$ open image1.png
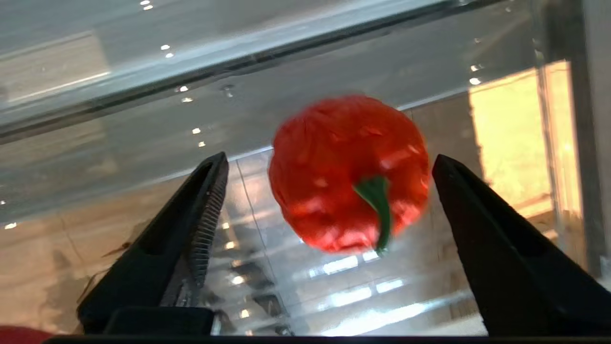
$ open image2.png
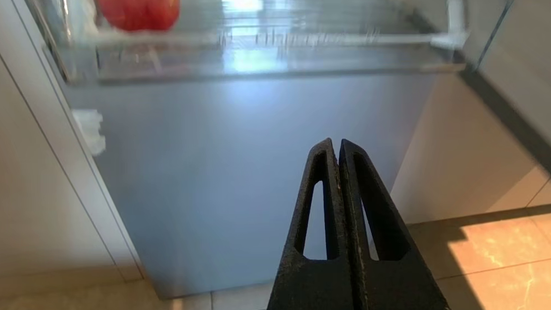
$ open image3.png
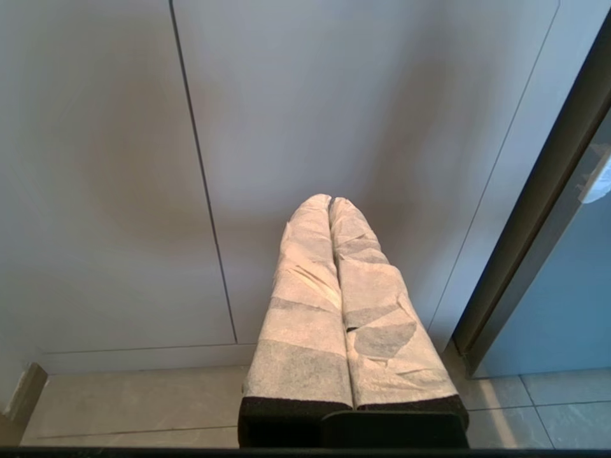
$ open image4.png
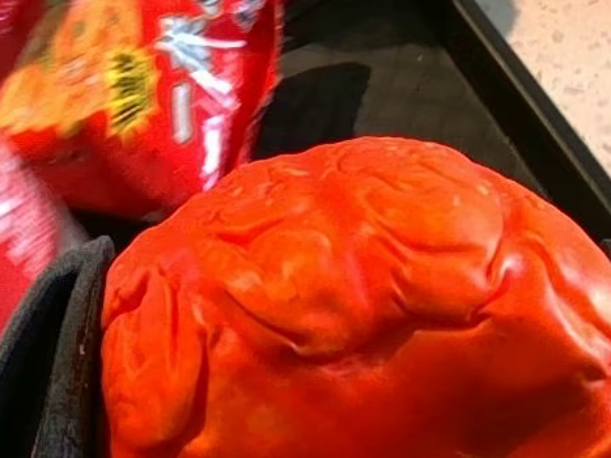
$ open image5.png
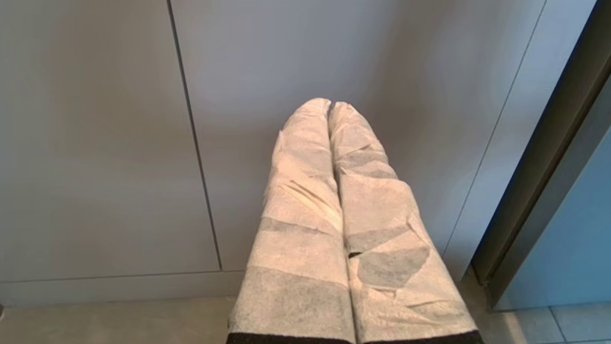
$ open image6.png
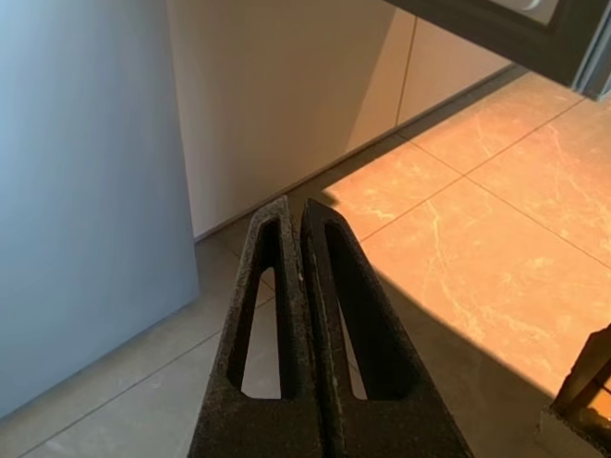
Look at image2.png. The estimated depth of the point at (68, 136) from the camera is twenty-eight inches.
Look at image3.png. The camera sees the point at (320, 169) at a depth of twenty-five inches.
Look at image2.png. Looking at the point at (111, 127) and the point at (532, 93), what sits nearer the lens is the point at (532, 93).
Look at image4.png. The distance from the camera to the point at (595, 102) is ten inches.
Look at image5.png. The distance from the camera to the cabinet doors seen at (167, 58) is twenty-three inches.
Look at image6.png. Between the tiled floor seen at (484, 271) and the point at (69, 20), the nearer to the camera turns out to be the point at (69, 20).
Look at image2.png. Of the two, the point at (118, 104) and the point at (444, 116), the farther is the point at (444, 116).
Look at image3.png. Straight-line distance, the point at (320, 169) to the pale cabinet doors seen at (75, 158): fourteen inches.
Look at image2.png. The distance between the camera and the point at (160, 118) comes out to twenty-four inches.
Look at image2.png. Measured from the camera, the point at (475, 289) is forty-one inches away.
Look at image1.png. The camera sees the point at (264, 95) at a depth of nine inches.
